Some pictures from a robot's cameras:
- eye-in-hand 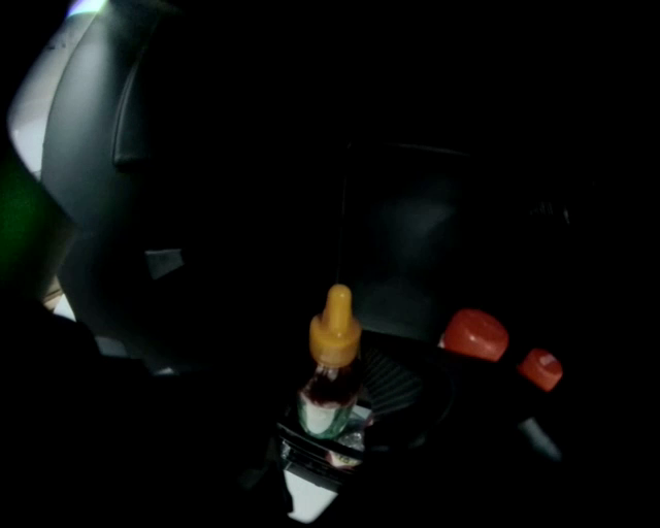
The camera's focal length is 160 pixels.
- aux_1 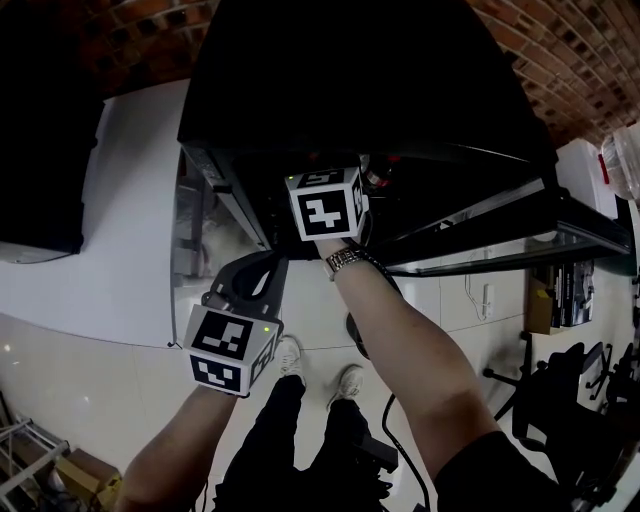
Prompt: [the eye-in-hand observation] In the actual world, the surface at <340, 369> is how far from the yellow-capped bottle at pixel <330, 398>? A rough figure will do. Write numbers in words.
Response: Twenty millimetres.

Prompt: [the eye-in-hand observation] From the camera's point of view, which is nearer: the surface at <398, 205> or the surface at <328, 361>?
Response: The surface at <328, 361>.

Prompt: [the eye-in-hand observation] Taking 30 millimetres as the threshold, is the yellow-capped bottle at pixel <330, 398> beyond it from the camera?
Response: Yes.

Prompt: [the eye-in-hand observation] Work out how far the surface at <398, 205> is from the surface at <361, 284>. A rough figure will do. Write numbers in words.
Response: One hundred fifty-five millimetres.

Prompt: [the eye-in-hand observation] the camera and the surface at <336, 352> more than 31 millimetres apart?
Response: Yes.

